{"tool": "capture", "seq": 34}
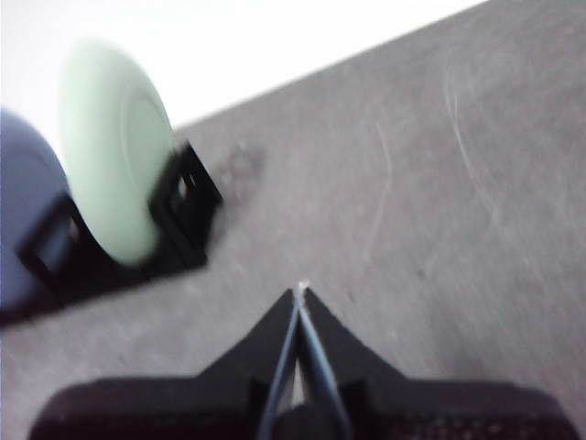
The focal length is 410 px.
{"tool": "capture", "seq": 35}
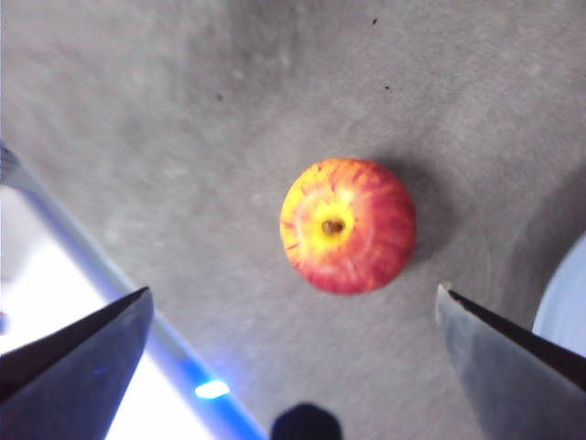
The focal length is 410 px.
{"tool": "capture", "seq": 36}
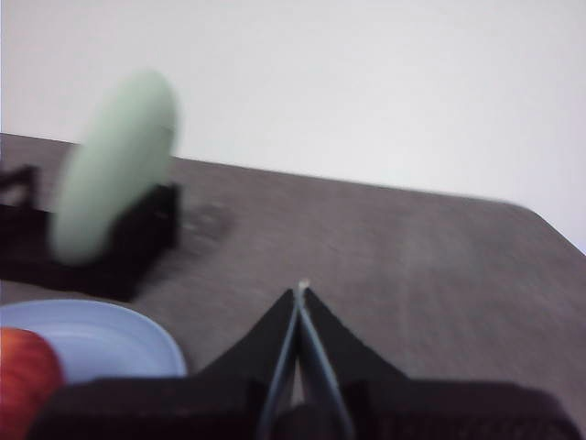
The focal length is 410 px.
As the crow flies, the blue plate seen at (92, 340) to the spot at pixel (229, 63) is 52.6 cm.
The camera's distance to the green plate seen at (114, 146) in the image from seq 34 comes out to 32.4 cm.
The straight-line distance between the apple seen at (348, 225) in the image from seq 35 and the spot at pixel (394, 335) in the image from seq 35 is 8.9 cm.
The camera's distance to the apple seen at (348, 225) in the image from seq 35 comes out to 20.0 cm.
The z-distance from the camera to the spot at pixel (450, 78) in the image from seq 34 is 51.1 cm.
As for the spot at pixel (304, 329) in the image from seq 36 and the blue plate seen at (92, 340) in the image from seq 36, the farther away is the blue plate seen at (92, 340) in the image from seq 36.
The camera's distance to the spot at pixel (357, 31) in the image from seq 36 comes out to 67.0 cm.
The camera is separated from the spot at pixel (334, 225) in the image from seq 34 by 37.4 cm.
